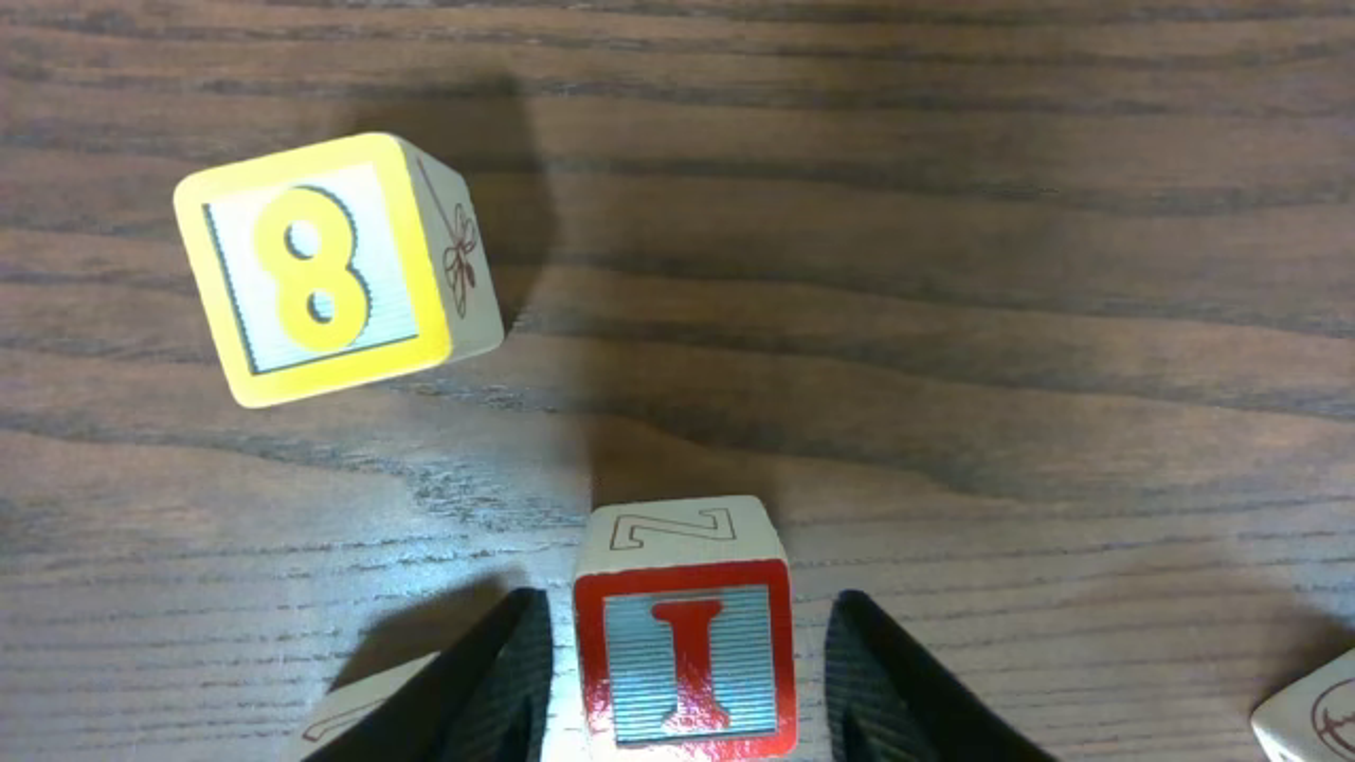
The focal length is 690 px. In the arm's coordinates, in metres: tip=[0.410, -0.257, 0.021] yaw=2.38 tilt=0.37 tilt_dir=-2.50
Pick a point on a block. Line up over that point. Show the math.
Block: at (327, 225)
Going straight down, the gripper lands at: (676, 625)
Error right in the picture: about -0.043 m
Error up in the picture: about 0.054 m
Picture right, in the arm's axes = (cos(yaw), sin(yaw)) = (cos(2.38), sin(2.38)) = (-0.724, 0.690)
Picture up, in the arm's axes = (-sin(yaw), cos(yaw)) = (-0.690, -0.724)
Move = error right * picture right + error up * picture up = -0.043 * (-0.724, 0.690) + 0.054 * (-0.690, -0.724) = (-0.006, -0.069) m
Goal = tip + move = (0.410, -0.257) + (-0.006, -0.069) = (0.404, -0.326) m
Distance to move = sqrt((-0.006)^2 + (-0.069)^2) = 0.069 m
Already lined up (within 0.02 m)? 0.069 >= 0.02, so no
